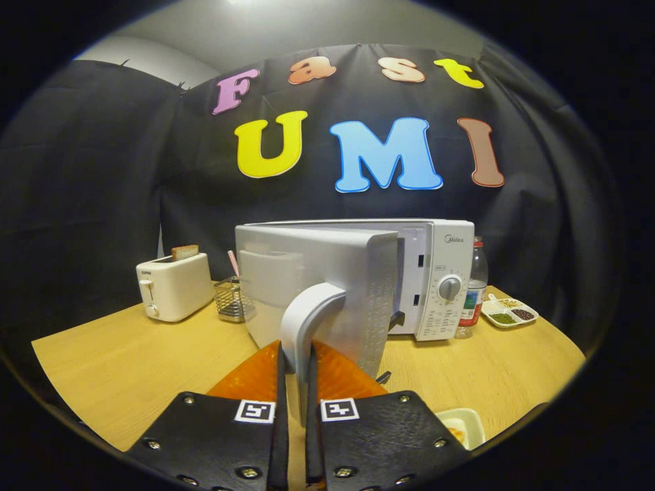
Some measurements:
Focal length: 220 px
Depth comparison between the cream toaster at column 174, row 287 and the white microwave at column 434, row 272: which is farther?
A) the white microwave
B) the cream toaster
B)

What's the range from the camera to the spot at column 125, row 266?
A) 0.366 meters
B) 0.651 meters
B)

What's the depth to the spot at column 194, row 106?
A) 3.160 meters
B) 0.797 meters
C) 0.400 meters
D) 1.587 meters
B)

Give me the depth of the spot at column 153, row 377.
A) 0.022 meters
B) 0.098 meters
C) 0.046 meters
D) 0.208 meters
D)

How much farther from the camera is the spot at column 209, row 132 than the spot at column 231, row 402?
A) 0.728 meters
B) 0.482 meters
C) 0.319 meters
D) 1.100 meters
A)

